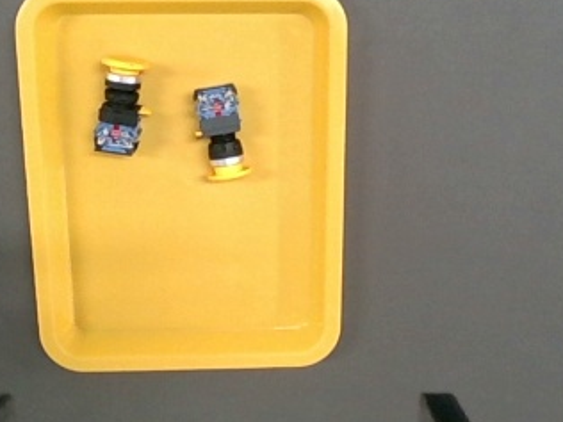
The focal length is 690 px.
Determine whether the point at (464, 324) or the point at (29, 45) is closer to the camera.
point at (29, 45)
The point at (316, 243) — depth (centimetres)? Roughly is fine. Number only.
62
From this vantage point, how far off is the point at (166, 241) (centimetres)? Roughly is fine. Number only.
62
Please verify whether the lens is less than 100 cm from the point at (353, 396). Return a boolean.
true
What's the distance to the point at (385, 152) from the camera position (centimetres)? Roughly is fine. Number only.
61
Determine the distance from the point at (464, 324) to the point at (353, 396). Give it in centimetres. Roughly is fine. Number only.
13
